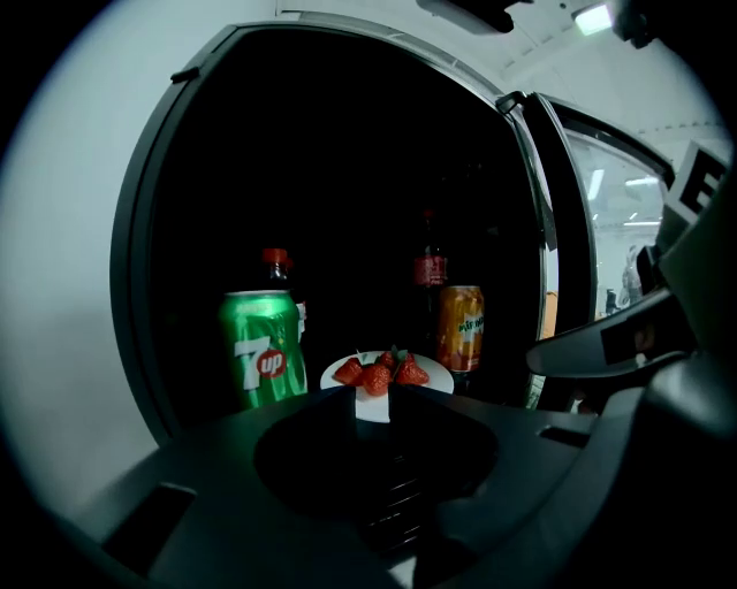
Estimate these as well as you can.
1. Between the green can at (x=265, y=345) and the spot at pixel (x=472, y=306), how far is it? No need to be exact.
212 mm.
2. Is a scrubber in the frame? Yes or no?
No.
